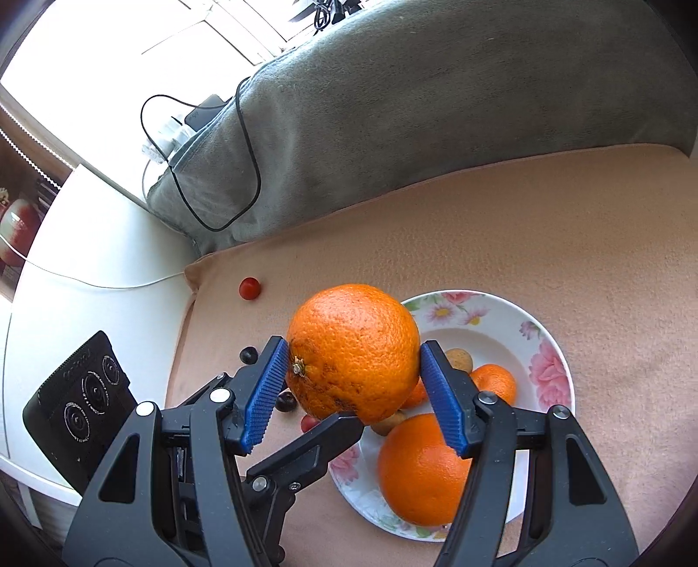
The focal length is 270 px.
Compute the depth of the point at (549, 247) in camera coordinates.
around 17.2 cm

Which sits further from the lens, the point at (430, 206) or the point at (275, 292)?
the point at (275, 292)

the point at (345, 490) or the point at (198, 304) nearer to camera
the point at (345, 490)

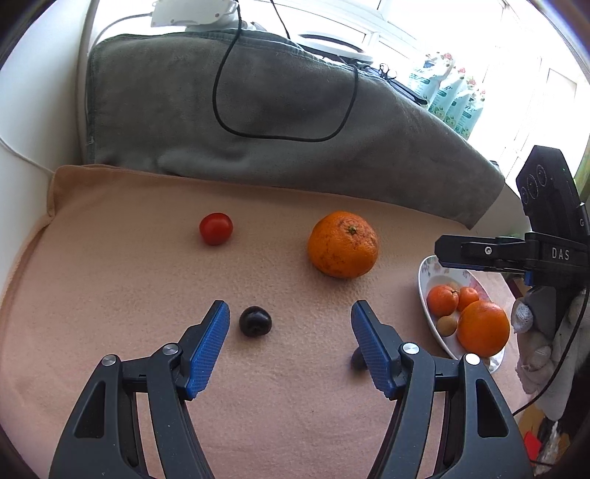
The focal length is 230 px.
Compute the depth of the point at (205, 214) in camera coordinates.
around 24.0 cm

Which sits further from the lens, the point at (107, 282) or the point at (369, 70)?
the point at (369, 70)

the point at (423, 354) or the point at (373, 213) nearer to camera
the point at (423, 354)

